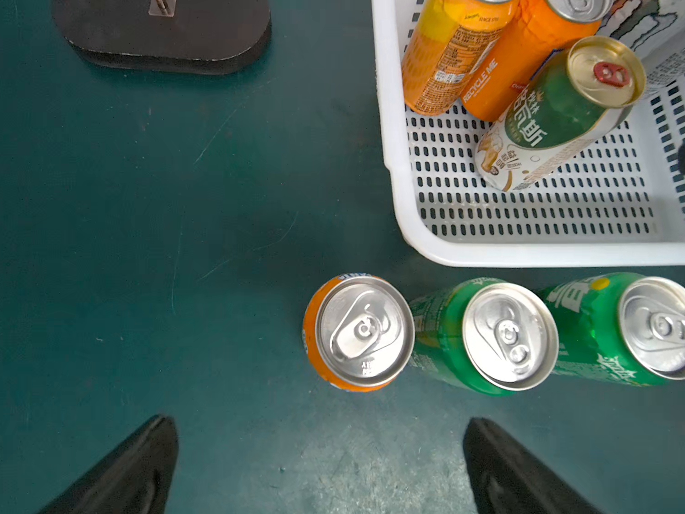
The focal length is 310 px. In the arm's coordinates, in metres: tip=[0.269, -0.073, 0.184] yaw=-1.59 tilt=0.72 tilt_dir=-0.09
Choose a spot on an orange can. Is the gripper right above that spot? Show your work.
Orange can: pixel (461, 24)
Spot straight below the gripper: (309, 377)
Error right in the picture ≈ 0.108 m
Error up in the picture ≈ 0.236 m
Picture right, in the arm's axes = (cos(yaw), sin(yaw)) = (cos(-1.59), sin(-1.59)) = (-0.019, -1.000)
Picture up, in the arm's axes = (-sin(yaw), cos(yaw)) = (1.000, -0.019)
Move = error right × picture right + error up × picture up = 0.108 × (-0.019, -1.000) + 0.236 × (1.000, -0.019) = (0.234, -0.112) m
Goal = tip + move = (0.269, -0.073) + (0.234, -0.112) = (0.503, -0.185) m
Length of the move = √(0.234² + (-0.112)²) = 0.259 m
Lined up (within 0.02 m)? 0.259 ≥ 0.02, so no
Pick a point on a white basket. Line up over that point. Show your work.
White basket: pixel (614, 211)
Spot straight below the gripper: (309, 377)
Error right in the picture ≈ 0.309 m
Error up in the picture ≈ 0.145 m
Picture right, in the arm's axes = (cos(yaw), sin(yaw)) = (cos(-1.59), sin(-1.59)) = (-0.019, -1.000)
Picture up, in the arm's axes = (-sin(yaw), cos(yaw)) = (1.000, -0.019)
Move = error right × picture right + error up × picture up = 0.309 × (-0.019, -1.000) + 0.145 × (1.000, -0.019) = (0.139, -0.312) m
Goal = tip + move = (0.269, -0.073) + (0.139, -0.312) = (0.408, -0.385) m
Length of the move = √(0.139² + (-0.312)²) = 0.342 m
Lined up already (within 0.02 m)? 0.342 ≥ 0.02, so no
